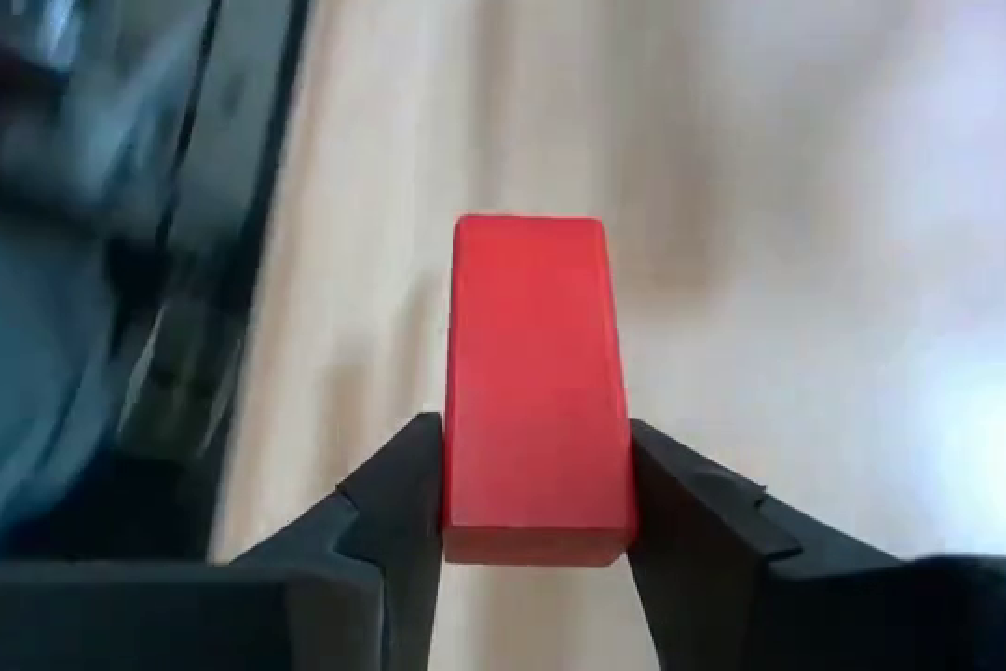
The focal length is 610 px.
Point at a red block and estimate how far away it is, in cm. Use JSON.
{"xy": [539, 511], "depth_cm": 8.6}
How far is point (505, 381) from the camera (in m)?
0.096
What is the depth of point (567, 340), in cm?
10.1
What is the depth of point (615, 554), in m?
0.094
